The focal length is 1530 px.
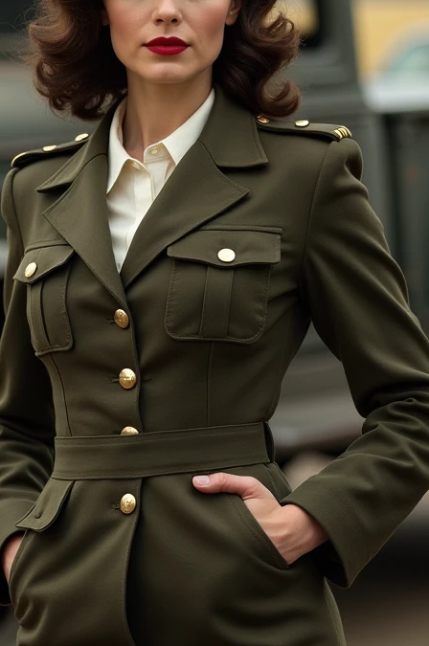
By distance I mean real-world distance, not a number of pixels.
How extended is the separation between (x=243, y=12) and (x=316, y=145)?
246 mm

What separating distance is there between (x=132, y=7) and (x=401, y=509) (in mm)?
779

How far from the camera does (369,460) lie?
2.04 m

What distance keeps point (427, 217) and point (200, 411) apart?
371cm

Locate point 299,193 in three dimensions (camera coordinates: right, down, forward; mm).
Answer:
(115, -175, 2069)

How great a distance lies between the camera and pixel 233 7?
7.18 ft

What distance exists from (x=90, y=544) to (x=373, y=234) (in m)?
0.57

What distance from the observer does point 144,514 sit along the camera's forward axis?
6.60 feet

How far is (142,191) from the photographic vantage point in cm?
216

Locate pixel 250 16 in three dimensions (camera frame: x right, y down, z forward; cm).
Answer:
(5, -44, 220)

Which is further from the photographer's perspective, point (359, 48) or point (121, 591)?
point (359, 48)

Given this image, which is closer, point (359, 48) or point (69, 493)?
point (69, 493)

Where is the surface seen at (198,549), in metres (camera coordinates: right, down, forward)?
(-0.02, 0.29, 1.98)

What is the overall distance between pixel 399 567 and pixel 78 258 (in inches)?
170

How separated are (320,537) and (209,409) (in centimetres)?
22

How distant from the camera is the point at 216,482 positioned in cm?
198

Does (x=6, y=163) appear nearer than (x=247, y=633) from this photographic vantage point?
No

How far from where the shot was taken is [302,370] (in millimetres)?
5184

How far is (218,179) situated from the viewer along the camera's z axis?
2097 millimetres

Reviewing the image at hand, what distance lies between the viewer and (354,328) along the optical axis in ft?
6.82

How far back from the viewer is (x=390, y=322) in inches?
82.6
